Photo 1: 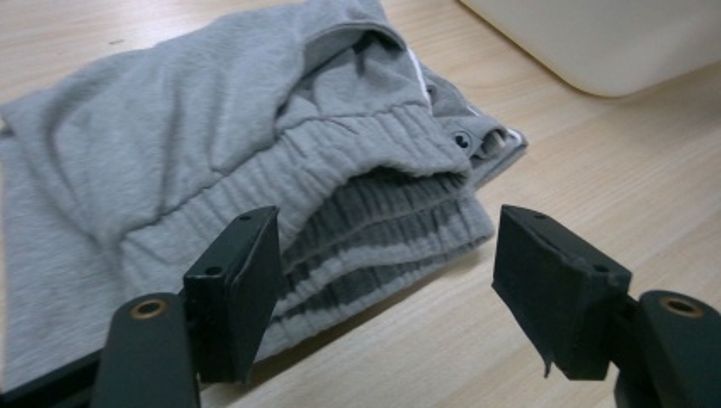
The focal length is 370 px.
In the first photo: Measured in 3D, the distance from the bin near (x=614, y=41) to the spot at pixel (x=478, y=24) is 0.108 m.
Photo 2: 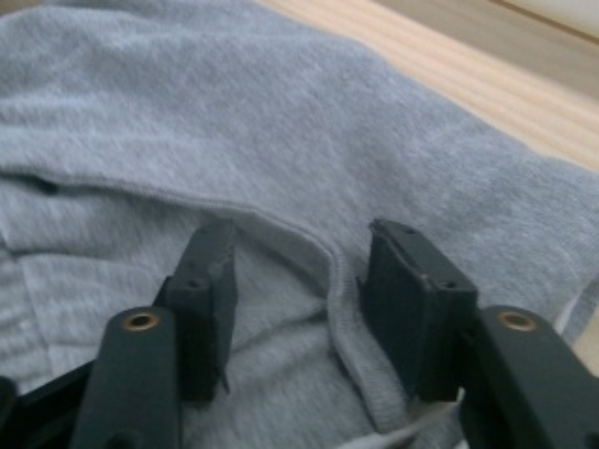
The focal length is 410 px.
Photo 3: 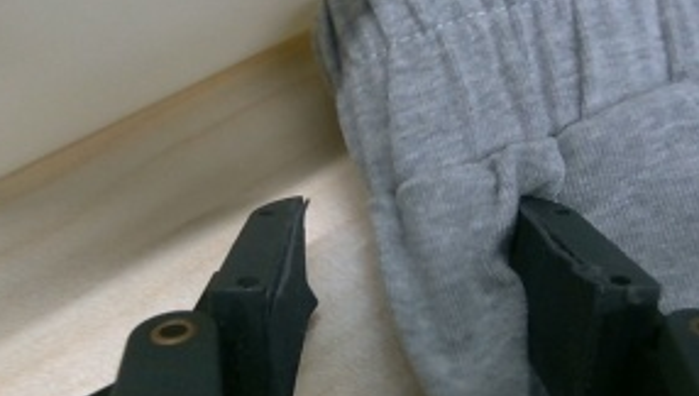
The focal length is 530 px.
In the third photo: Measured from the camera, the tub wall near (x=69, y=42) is 0.103 m away.
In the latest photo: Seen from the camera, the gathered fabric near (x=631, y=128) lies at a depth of 0.107 m.
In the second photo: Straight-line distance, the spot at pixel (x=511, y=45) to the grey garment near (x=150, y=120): 0.159 m.
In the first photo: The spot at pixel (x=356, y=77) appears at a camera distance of 0.189 m.
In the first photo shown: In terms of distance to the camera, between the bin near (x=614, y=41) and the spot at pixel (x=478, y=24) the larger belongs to the spot at pixel (x=478, y=24).
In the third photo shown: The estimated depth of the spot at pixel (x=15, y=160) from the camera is 0.122 m.
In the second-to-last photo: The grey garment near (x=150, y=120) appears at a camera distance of 0.123 m.
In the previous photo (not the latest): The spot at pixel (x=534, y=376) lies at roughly 0.058 m from the camera.
